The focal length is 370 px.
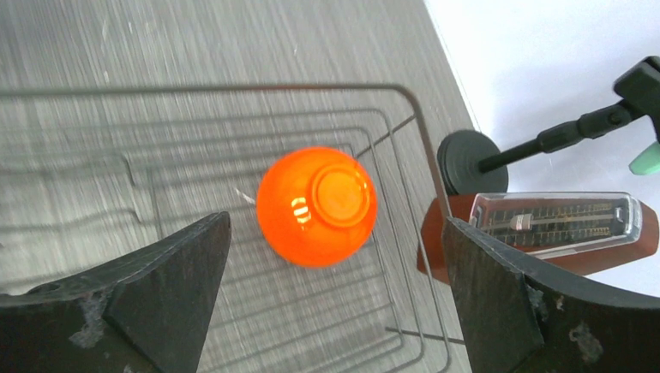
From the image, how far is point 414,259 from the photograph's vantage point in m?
0.409

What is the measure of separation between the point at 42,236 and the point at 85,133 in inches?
3.44

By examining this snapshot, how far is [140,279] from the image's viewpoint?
0.086m

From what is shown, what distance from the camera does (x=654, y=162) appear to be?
0.987 ft

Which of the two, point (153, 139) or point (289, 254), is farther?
point (153, 139)

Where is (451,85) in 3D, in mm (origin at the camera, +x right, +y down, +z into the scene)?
(168, -140, 504)

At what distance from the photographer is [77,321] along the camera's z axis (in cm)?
6.6

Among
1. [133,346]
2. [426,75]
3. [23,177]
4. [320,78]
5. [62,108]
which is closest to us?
[133,346]

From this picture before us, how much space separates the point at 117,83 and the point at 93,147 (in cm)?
6.3

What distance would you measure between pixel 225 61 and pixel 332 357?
0.309 m

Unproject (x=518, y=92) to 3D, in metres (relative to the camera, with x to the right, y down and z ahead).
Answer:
(0.241, -0.120, 0.463)

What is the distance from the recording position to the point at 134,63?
341 mm

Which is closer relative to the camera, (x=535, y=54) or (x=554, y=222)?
(x=554, y=222)

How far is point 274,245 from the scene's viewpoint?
31.1 cm

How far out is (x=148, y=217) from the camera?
1.034 feet

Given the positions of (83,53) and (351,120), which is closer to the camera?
(83,53)

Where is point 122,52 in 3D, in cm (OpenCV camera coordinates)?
(-18.9, -12.2, 33.9)

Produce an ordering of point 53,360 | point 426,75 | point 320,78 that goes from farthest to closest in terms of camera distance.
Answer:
1. point 426,75
2. point 320,78
3. point 53,360

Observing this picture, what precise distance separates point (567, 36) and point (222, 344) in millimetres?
471

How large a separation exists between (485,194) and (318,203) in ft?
0.624

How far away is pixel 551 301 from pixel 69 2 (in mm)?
423

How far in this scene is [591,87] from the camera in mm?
390

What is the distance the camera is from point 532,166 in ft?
1.538
